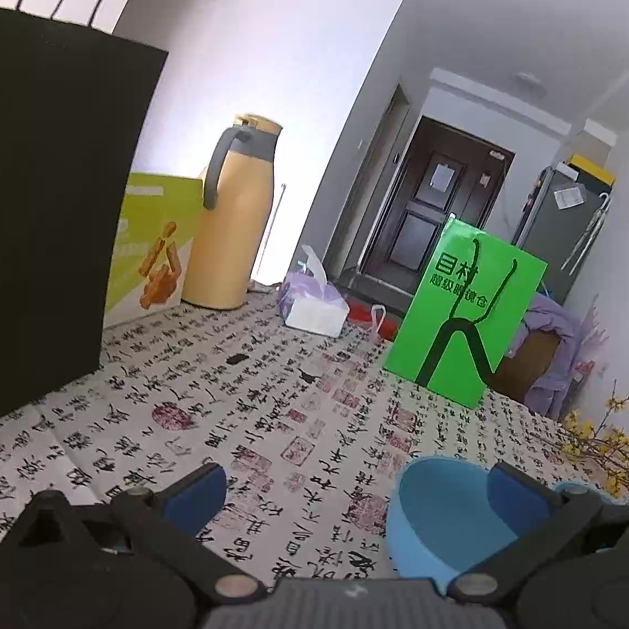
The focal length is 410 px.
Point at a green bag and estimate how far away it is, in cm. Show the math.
Position in the image: (479, 283)
Opposite edges: (429, 389), (499, 239)
Apparent size = √((499 − 429)² + (389 − 239)²) = 166 px
Physical size ≈ 28.2 cm
Depth = focal length × physical size / apparent size = 410 × 28.2 / 166 = 69.7 cm
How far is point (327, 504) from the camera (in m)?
0.373
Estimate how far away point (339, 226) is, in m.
4.103
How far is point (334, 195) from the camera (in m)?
3.214
